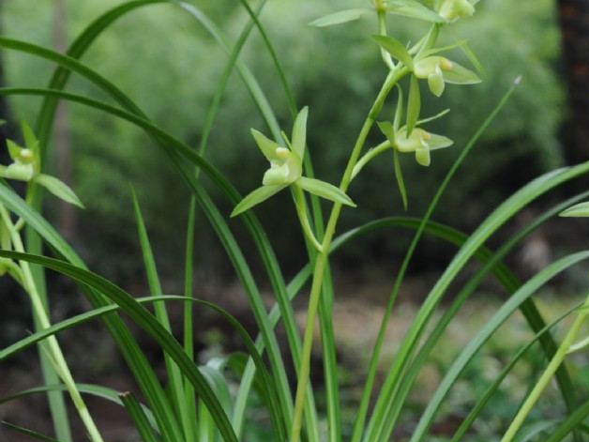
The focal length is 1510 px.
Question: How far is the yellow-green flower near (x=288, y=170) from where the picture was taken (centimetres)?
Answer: 57.9 cm.

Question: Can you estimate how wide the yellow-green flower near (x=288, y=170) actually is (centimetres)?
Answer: 4.8 cm.

